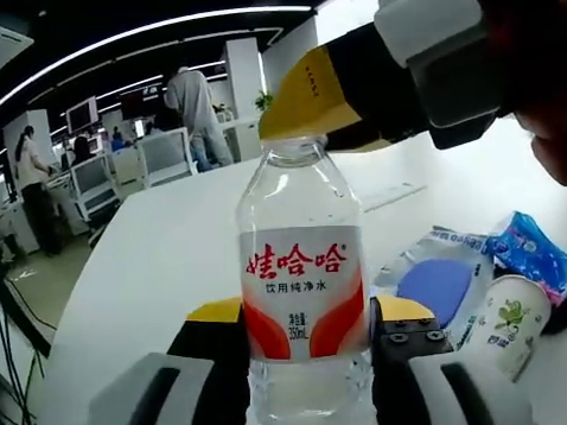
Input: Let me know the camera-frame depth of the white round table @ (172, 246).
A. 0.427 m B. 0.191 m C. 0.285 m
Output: A.
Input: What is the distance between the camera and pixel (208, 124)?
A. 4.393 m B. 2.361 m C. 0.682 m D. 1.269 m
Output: B.
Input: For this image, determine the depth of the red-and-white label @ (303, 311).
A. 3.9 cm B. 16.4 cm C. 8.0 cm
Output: C.
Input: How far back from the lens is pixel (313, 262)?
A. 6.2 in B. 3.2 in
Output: B.
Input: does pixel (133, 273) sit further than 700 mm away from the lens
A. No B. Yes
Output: A.
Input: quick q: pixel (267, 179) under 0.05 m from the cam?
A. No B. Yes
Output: A.
